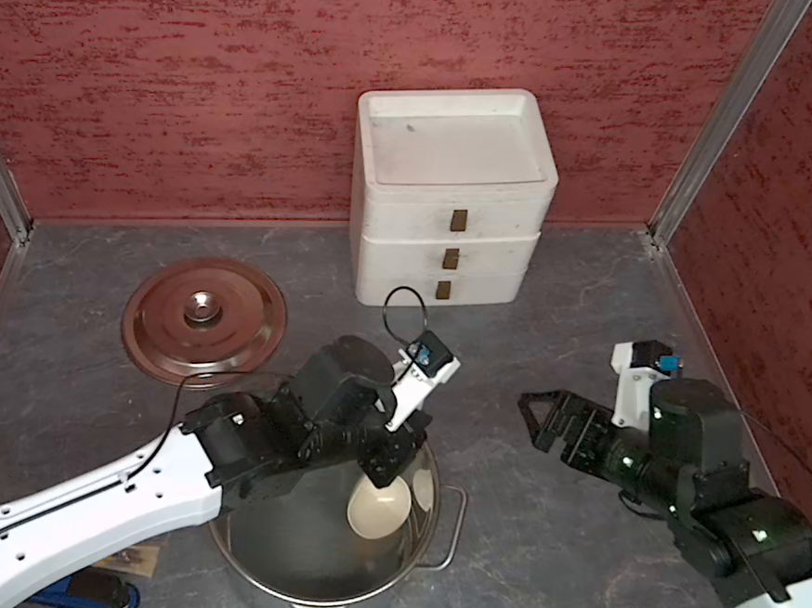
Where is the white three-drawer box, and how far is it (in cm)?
(453, 192), 93.5 cm
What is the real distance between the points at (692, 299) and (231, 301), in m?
0.812
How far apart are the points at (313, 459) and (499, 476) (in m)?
0.469
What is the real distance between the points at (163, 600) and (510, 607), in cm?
42.5
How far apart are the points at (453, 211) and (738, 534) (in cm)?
55.2
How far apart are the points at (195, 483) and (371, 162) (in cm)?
59.9
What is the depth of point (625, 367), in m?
0.679
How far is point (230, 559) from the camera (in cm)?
69.3
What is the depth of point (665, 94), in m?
1.062
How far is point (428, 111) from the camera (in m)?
1.044
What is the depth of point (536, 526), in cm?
89.0
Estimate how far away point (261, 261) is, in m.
1.185
